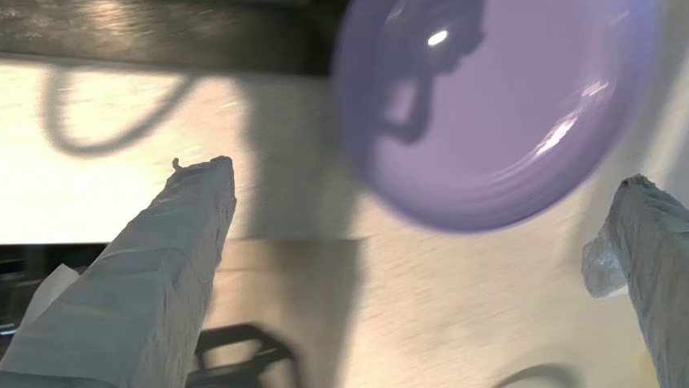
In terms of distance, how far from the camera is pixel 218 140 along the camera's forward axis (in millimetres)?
302

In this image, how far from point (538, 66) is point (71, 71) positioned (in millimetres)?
261

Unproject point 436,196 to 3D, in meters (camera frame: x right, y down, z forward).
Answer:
(0.059, 0.002, 0.331)

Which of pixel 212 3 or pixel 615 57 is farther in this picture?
pixel 212 3

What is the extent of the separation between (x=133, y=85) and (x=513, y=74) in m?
0.219

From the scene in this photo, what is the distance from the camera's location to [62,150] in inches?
11.12

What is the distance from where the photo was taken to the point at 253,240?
331 mm

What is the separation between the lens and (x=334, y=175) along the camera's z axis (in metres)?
0.329

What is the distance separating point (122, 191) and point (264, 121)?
8.8 cm

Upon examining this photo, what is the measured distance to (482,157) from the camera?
0.334 meters

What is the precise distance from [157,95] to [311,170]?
95 mm

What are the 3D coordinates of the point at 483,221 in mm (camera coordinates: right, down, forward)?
(90, 18, 332)

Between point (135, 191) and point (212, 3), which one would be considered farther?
point (212, 3)

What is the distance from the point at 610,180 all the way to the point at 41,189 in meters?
0.371

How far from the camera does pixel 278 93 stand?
0.302 m

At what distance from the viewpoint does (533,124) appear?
0.331 m

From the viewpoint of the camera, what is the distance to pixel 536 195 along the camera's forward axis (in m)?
0.331

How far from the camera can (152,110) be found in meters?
0.288

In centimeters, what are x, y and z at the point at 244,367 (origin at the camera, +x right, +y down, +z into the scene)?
(-7.1, 12.5, 37.7)

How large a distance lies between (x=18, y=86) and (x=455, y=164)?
0.242 m
